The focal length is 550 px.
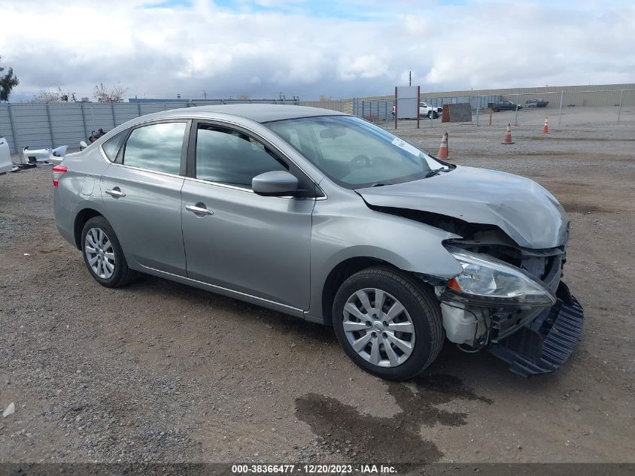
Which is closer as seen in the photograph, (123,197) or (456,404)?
(456,404)

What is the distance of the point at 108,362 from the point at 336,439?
188 cm

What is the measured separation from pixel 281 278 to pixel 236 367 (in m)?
0.70

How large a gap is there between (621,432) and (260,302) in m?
2.47

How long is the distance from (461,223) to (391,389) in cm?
116

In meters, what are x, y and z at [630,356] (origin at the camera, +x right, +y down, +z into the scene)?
(2.22, 0.84, 3.91)

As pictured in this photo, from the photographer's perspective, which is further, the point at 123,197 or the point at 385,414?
the point at 123,197

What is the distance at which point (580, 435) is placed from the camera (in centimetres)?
306

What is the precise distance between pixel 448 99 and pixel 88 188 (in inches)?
2411

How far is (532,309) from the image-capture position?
136 inches

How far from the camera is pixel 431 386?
3619 millimetres

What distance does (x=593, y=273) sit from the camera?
5580 millimetres

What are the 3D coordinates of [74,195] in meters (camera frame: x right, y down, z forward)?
(-2.36, -0.41, 5.37)

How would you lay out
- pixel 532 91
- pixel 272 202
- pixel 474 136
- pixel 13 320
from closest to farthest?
1. pixel 272 202
2. pixel 13 320
3. pixel 474 136
4. pixel 532 91

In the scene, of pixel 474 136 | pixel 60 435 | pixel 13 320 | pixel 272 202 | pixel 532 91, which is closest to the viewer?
pixel 60 435

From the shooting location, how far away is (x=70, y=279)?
5787 millimetres

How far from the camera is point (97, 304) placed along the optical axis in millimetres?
5115

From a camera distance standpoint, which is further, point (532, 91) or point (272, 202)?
point (532, 91)

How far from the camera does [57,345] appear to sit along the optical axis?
4.28 metres

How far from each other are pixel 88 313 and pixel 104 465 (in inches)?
90.3

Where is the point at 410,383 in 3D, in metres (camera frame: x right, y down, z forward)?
(0.61, 0.96, 3.64)

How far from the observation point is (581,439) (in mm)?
3024

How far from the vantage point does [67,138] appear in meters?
25.6
